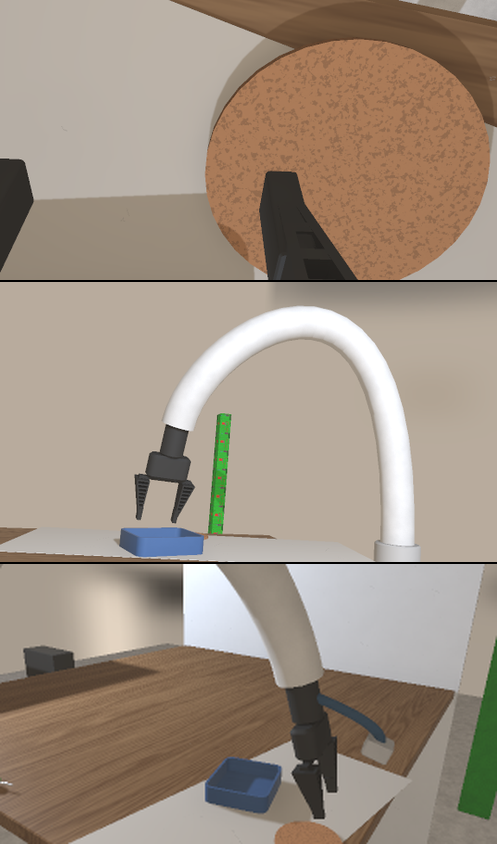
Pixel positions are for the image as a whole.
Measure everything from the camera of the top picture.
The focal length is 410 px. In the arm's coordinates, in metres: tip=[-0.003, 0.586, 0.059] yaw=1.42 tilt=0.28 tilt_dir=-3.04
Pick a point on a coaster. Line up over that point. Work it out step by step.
Coaster: pixel (353, 154)
Where the gripper would land: (165, 141)
Offset right in the image ≈ 0.064 m
Offset up in the image ≈ 0.003 m
Image right, in the arm's axes = (cos(yaw), sin(yaw)) = (cos(1.42), sin(1.42)) = (0.150, 0.989)
Image up, in the arm's axes = (-sin(yaw), cos(yaw)) = (-0.989, 0.150)
Move = offset right × image right + offset up × image up = 0.064 × (0.150, 0.989) + 0.003 × (-0.989, 0.150) = (0.007, 0.064) m
New position = tip + move = (-0.003, 0.586) + (0.007, 0.064) = (0.004, 0.650) m
Length of the move = √(0.007² + 0.064²) = 0.064 m
Lined up before moving (within 0.02 m)? 0.064 ≥ 0.02, so no
